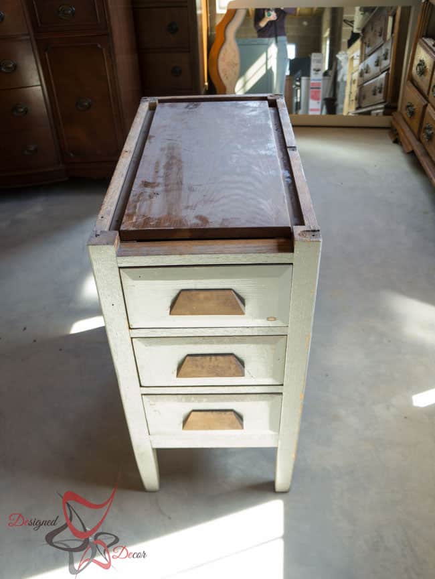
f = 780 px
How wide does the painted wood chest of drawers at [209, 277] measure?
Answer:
My estimate is 0.44 m.
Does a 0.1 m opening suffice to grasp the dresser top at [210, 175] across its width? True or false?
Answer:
false
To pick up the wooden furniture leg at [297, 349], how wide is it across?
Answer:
Probably around 0.04 m.
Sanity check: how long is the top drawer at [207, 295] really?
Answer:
I'd guess 0.31 m.
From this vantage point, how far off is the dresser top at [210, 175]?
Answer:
Depth: 1.64 m.
